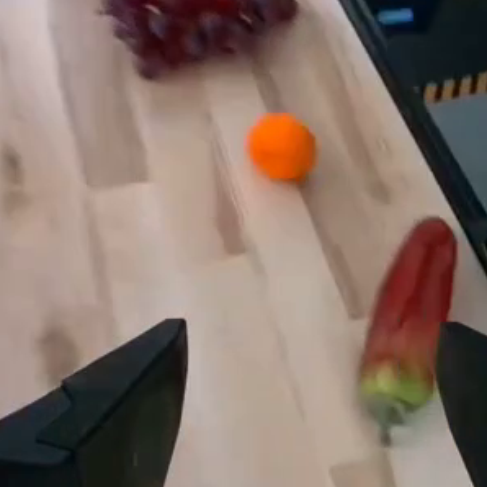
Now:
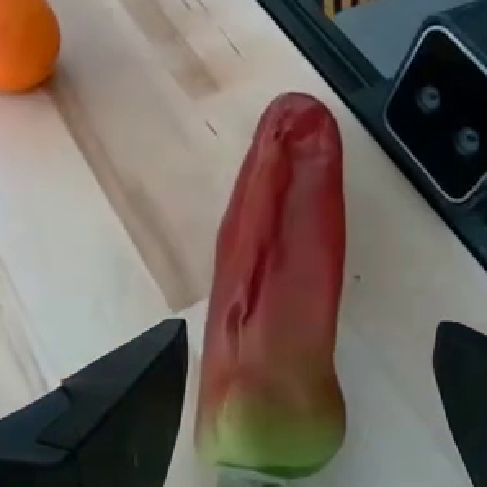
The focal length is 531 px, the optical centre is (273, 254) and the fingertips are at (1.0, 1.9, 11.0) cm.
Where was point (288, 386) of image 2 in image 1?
[412, 366]
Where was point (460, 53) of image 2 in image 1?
out of view
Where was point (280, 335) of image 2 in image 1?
[412, 342]
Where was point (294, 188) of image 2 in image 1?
[430, 273]
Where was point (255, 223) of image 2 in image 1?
[407, 287]
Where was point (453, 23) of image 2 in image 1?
out of view
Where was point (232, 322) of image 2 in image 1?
[389, 331]
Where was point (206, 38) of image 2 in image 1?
[388, 169]
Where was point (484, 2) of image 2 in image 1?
out of view
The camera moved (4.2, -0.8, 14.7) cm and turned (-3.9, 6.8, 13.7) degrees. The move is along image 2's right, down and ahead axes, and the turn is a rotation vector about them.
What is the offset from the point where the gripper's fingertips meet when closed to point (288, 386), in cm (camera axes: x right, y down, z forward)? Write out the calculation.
Same point in image 1: (412, 366)
Lens distortion: small
With the camera's turn undone = (412, 366) rotated by (3.9, -6.8, -13.7) degrees = (363, 299)
Parallax in y = 299 - 386 = -87 px
Pixels from centre = 299 - 254 = 45 px
Depth = (focal length · move down - pixels from centre · move ahead) / parallax = (531 · (-0.8) - 45 · 14.7) / (-87) = (-424.8 - 661.5) / (-87) = -1086.3 / (-87) = 12.5 cm
Right of the camera = (x - centre x) · depth / focal length = (288 - 273) · 12.5 / 531 = 0.4 cm
Down from the camera = (y - centre y) · depth / focal length = (386 - 254) · 12.5 / 531 = 3.1 cm
Offset = (right, down, depth) - fingertips = (0.4, 3.1, 12.5) - (1.0, 1.9, 11.0) = (-0.6, 1.2, 1.5) cm
If I closed now, would that point be between the fingertips? maybe
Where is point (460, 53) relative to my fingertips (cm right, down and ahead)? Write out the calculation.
Same point in image 1: out of view, so can't triangulate
Estimated depth ≈ 14.2 cm
Right of the camera = (x - centre x) · depth / focal length = (460 - 273) · 14.2 / 531 = 5.0 cm
Down from the camera = (y - centre y) · depth / focal length = (53 - 254) · 14.2 / 531 = -5.4 cm
Offset = (right, down, depth) - fingertips = (5.0, -5.4, 14.2) - (1.0, 1.9, 11.0) = (4.0, -7.3, 3.2) cm
If I closed now, would that point be between the fingertips? no
